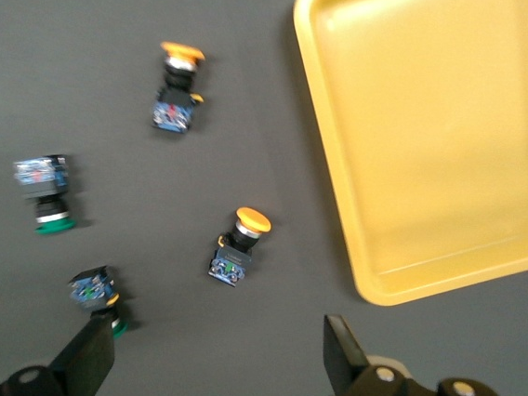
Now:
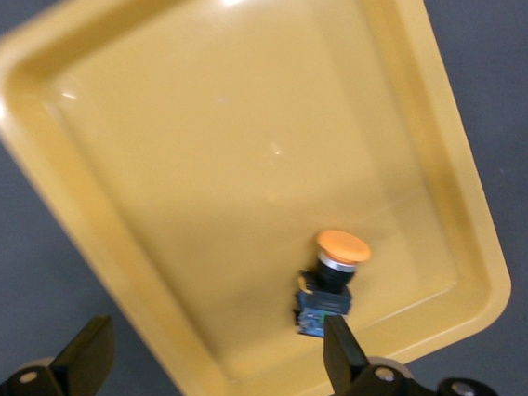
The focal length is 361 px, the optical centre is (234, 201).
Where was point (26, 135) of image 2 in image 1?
[312, 41]
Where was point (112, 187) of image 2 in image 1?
[338, 98]
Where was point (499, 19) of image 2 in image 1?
out of view
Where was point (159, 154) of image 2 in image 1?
[378, 80]
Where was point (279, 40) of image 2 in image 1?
[484, 15]
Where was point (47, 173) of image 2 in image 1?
[317, 71]
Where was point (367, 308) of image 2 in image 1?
[488, 230]
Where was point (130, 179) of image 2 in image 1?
[352, 95]
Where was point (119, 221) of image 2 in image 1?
[335, 124]
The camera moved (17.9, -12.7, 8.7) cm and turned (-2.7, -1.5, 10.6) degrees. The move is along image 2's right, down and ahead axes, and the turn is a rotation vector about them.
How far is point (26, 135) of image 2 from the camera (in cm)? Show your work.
In image 1: (312, 41)
Lens distortion: small
With the camera's turn undone = (312, 41) rotated by (2.7, 1.5, -10.6) degrees = (291, 6)
Parallax in x = 291 - 26 = 265 px
Pixels from centre = 291 - 234 = 57 px
Depth = (focal length * move right - pixels from centre * move ahead) / parallax = (361 * 17.9 - 57 * 8.7) / 265 = (6461.9 - 495.9) / 265 = 5966 / 265 = 22.5 cm
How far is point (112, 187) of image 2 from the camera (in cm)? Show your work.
In image 1: (338, 98)
Lens distortion: small
With the camera's turn undone = (338, 98) rotated by (2.7, 1.5, -10.6) degrees = (327, 60)
Parallax in x = 327 - 112 = 215 px
Pixels from centre = 327 - 234 = 93 px
Depth = (focal length * move right - pixels from centre * move ahead) / parallax = (361 * 17.9 - 93 * 8.7) / 215 = (6461.9 - 809.1) / 215 = 5652.8 / 215 = 26.3 cm
